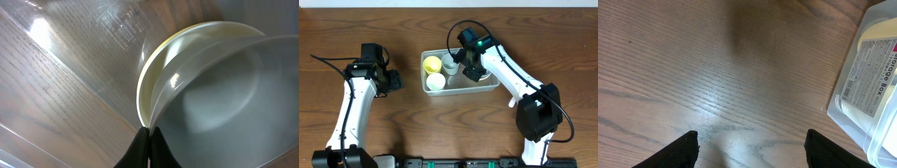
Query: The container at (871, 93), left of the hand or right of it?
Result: right
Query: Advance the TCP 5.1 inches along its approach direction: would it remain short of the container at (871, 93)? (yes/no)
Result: no
